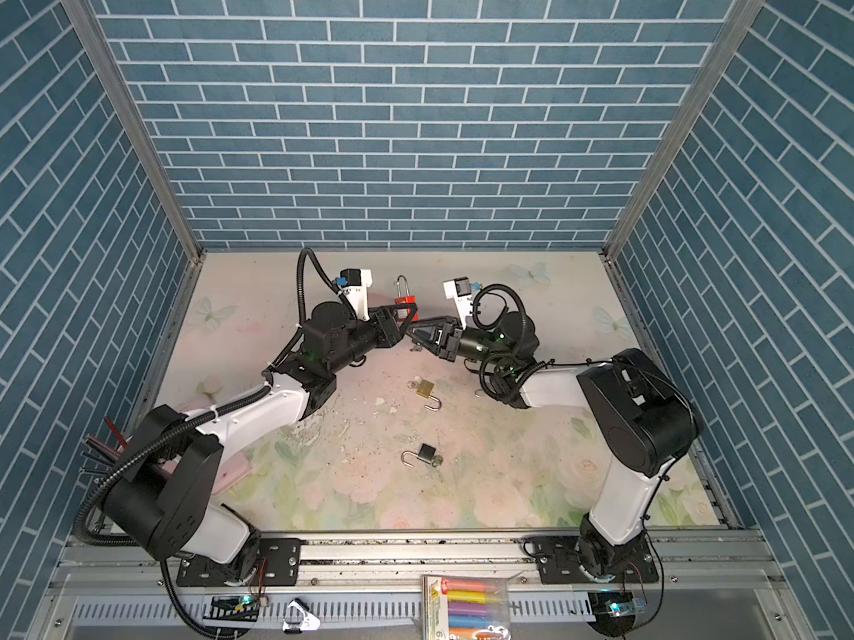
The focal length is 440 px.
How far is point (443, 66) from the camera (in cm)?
87.6
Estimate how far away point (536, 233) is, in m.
1.238
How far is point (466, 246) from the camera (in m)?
1.274
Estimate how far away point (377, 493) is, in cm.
82.7
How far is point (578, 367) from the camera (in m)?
0.600
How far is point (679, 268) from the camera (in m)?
0.993
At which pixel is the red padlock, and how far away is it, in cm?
(407, 300), 79.4 cm
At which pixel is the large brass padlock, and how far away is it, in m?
(425, 386), 0.961 m
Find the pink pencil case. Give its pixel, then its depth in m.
(238, 466), 0.829 m
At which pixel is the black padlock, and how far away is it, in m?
(428, 454), 0.868 m
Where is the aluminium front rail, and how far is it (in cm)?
(745, 561), 77.2 cm
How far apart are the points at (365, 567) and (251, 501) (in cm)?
23.8
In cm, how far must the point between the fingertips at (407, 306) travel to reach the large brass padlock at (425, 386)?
23.6
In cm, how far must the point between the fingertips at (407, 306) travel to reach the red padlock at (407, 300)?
2.5
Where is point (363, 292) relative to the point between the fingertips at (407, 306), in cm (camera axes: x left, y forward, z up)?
7.9, -7.0, 2.6
